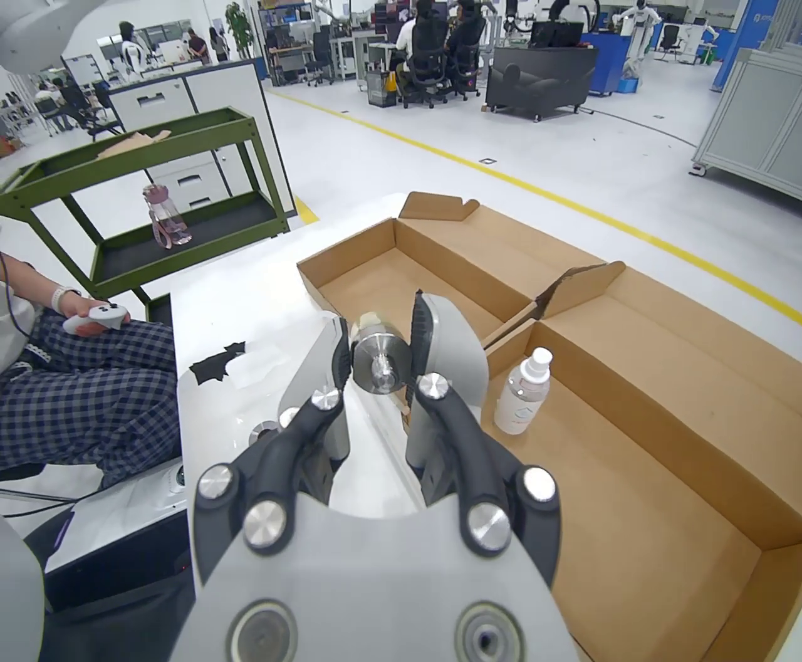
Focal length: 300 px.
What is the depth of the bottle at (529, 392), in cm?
28.0
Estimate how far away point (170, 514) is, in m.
0.532
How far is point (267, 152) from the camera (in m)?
1.827
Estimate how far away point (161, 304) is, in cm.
129.1
